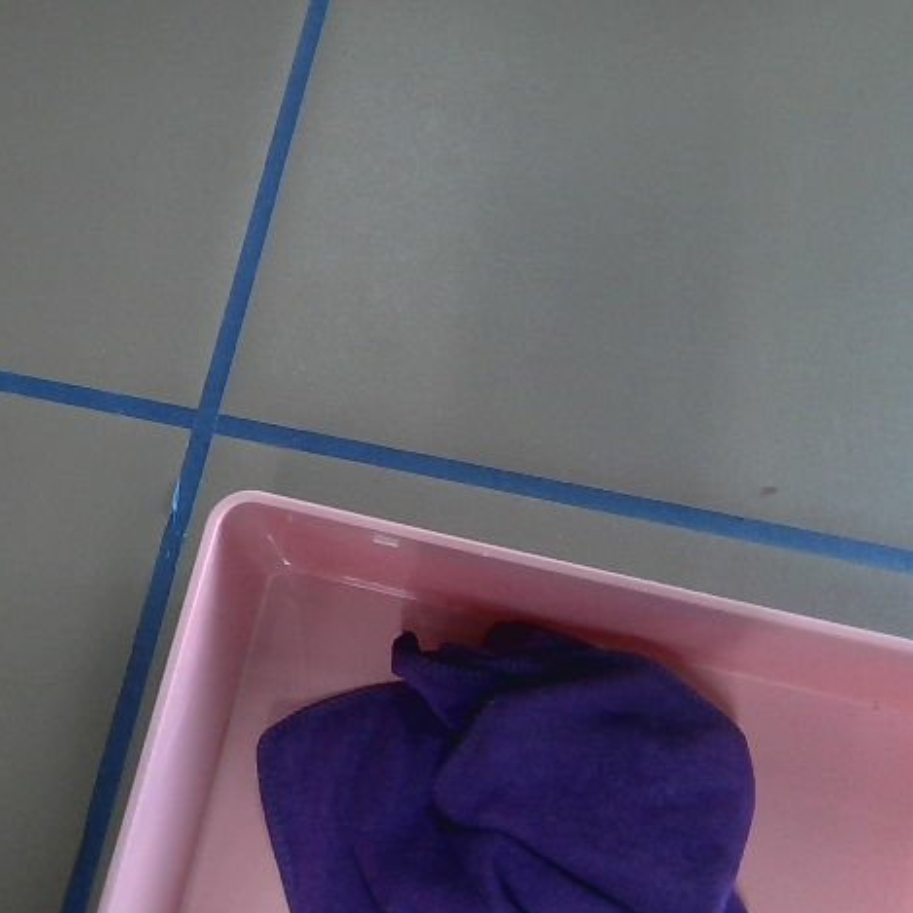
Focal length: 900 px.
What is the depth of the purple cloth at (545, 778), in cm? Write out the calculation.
Actual size ≈ 19.2 cm
Endpoints: (259, 778), (752, 778)
Size in the image = 752 − 259 = 493 px
Depth = focal length × actual size / size in the image = 900 × 19.2 / 493 = 35.1 cm
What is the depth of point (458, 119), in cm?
46.1
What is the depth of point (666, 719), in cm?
35.1
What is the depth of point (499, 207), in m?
0.45
